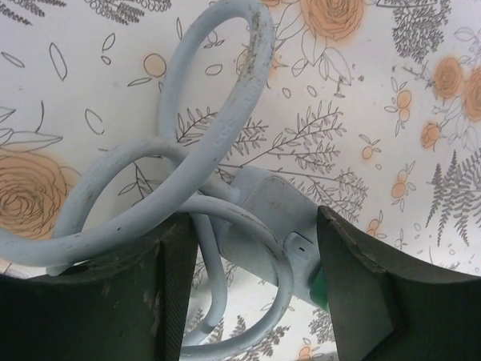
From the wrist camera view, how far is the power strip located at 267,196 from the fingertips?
1.2 centimeters

